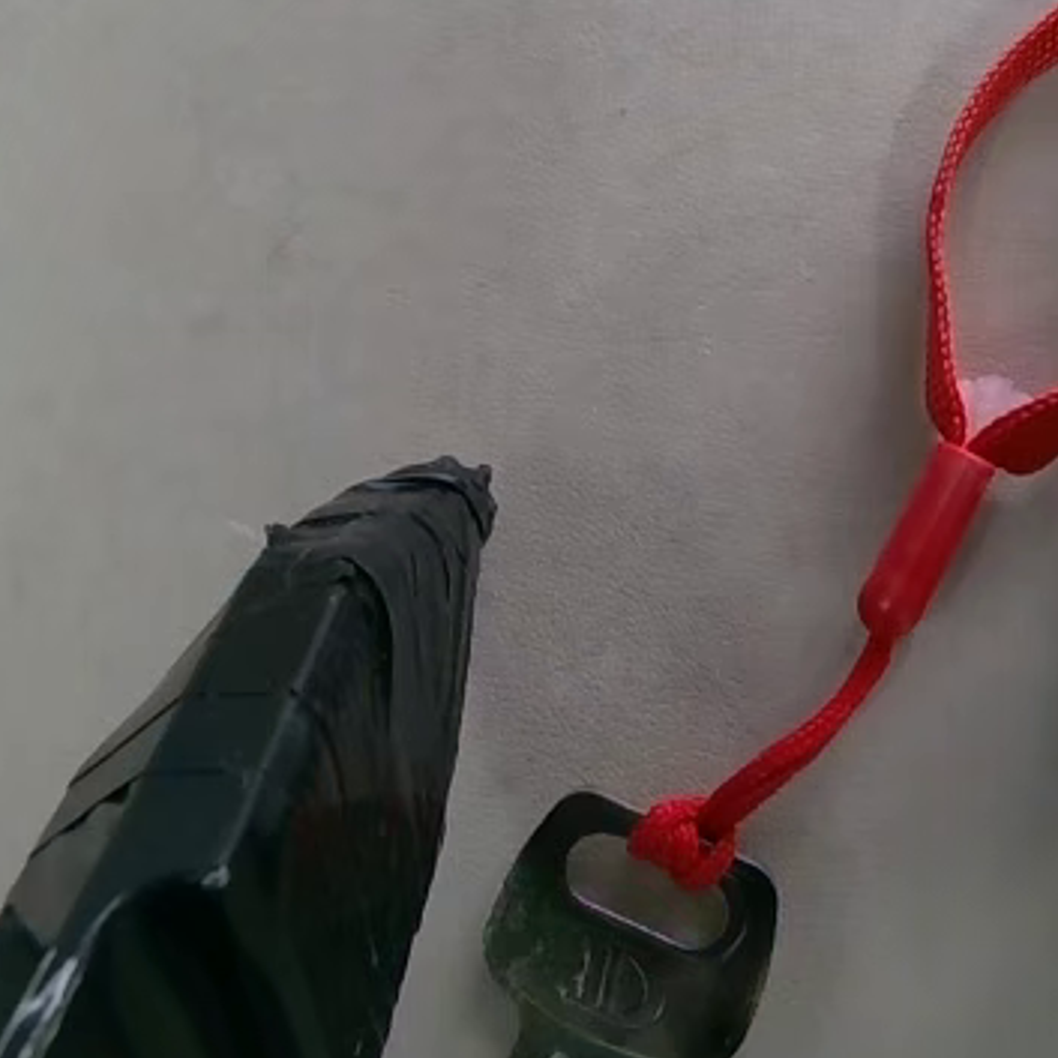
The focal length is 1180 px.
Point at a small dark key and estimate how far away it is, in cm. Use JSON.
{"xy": [621, 1005], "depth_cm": 9.5}
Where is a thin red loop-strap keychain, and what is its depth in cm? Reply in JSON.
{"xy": [687, 831], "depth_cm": 9.9}
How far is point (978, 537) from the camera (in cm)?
10.4
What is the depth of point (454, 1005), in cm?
10.1
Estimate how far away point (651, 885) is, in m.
0.100
